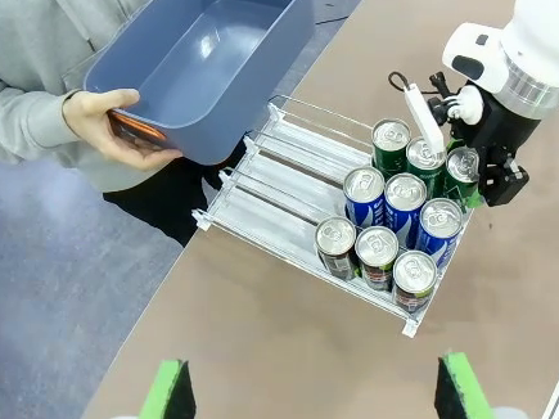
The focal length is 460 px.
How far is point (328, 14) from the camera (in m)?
2.119
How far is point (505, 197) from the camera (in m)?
0.494
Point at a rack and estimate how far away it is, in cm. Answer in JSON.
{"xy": [283, 189], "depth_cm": 73.2}
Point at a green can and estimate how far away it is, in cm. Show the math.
Location: (392, 134)
Edge pixels: (373, 149), (405, 149)
Apparent size = 405 - 373 = 32 px
Actual size ≈ 4.2 cm
Depth = focal length * actual size / apparent size = 460 * 4.2 / 32 = 60.4 cm
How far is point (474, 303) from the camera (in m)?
0.622
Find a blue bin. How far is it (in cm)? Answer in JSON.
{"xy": [206, 52], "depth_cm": 60.3}
